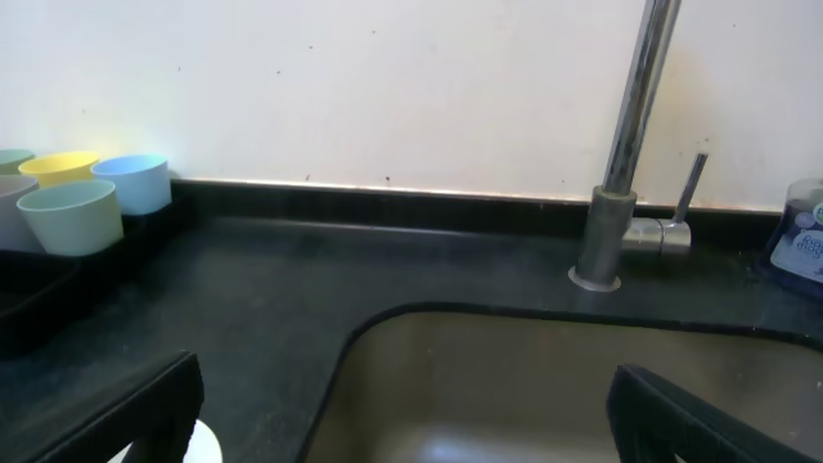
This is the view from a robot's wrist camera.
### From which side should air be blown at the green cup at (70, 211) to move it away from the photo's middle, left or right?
Right.

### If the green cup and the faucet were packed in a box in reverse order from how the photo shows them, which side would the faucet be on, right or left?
Left.

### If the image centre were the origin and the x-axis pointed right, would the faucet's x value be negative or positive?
Positive.

